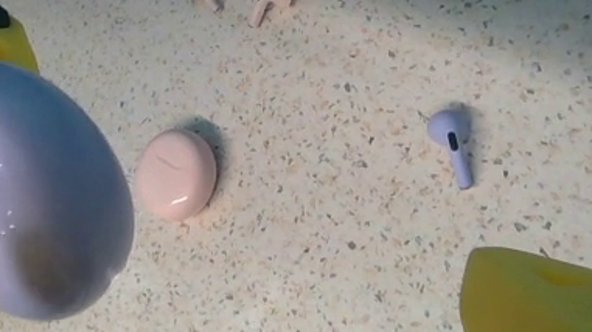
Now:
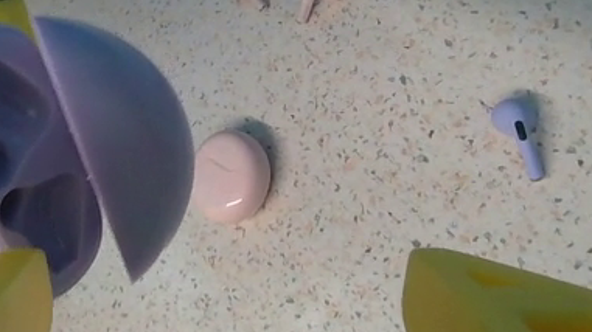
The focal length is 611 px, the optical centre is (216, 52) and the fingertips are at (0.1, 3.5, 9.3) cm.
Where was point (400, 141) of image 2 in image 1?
[341, 147]
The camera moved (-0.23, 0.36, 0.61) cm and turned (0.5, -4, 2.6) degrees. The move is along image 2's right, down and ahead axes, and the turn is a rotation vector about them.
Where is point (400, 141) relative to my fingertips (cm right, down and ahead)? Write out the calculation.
Match in image 1: (341, 147)
Lens distortion: small
With the camera's turn undone = (341, 147) rotated by (-0.5, 4, -2.6) degrees = (391, 147)
Disparity in x = 391 − 400 = -9 px, too small to triangulate
Estimated depth ≈ 28.0 cm
Right of the camera = (x − centre x) × depth / focal length = (400 − 216) × 28.0 / 611 = 8.4 cm
Down from the camera = (y − centre y) × depth / focal length = (141 − 52) × 28.0 / 611 = 4.1 cm
Offset = (right, down, depth) − fingertips = (8.4, 4.1, 28.0) − (0.1, 3.5, 9.3) = (8.3, 0.6, 18.7) cm
Between the fingers? no
